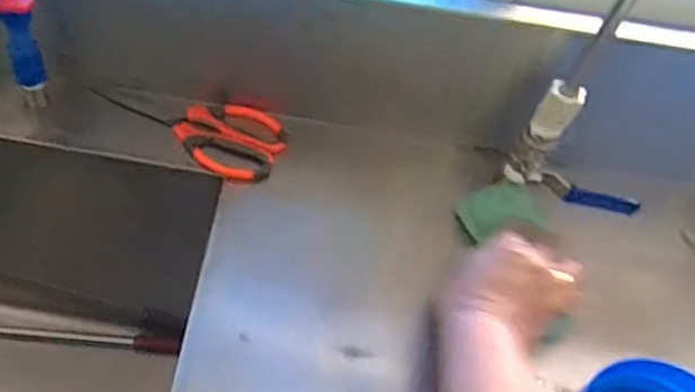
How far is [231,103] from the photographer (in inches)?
24.80

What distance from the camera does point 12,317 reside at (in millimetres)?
941

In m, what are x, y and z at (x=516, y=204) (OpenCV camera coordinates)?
(0.146, 0.010, 0.623)

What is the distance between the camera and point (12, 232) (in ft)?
3.334

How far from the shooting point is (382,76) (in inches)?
25.18

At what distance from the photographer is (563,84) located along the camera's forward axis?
21.73 inches

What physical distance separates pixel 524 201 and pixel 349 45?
0.213 meters

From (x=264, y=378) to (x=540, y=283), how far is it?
0.223 metres

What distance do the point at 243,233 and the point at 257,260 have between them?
28mm

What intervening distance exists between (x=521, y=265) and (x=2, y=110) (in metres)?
0.525

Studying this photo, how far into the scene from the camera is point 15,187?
100.1 cm

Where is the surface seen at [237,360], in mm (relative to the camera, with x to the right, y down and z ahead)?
(-87, 129, 492)

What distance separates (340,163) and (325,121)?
47 mm

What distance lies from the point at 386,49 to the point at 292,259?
0.222m

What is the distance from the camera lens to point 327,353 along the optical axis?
20.07 inches

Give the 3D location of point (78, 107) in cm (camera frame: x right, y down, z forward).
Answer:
(-30.6, -10.2, 70.3)

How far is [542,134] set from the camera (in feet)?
1.905

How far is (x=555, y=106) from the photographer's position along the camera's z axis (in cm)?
56.0
